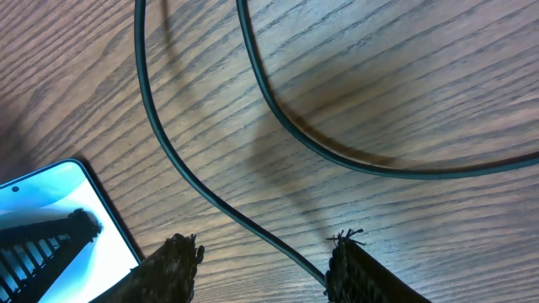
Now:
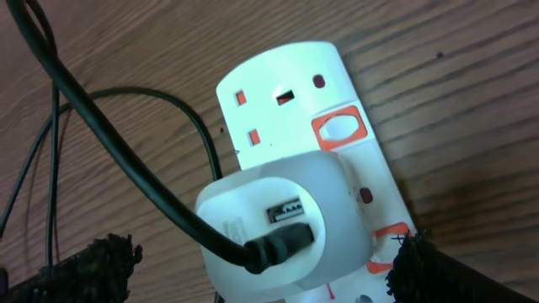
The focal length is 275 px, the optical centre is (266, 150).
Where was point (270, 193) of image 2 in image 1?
out of view
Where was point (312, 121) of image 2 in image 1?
out of view
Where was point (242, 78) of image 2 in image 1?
out of view
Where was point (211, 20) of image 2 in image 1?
out of view
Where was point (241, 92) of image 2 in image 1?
out of view
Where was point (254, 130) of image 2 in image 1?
out of view
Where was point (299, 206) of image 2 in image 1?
out of view
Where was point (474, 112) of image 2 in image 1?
out of view
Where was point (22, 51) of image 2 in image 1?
out of view
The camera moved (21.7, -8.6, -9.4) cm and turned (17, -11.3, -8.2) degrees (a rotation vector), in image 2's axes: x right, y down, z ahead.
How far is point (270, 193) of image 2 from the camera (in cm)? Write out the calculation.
In image 1: out of view, so can't triangulate
Estimated depth ≈ 9.6 cm
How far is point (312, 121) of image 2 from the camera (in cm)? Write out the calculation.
In image 1: out of view, so can't triangulate
Estimated depth ≈ 12.4 cm
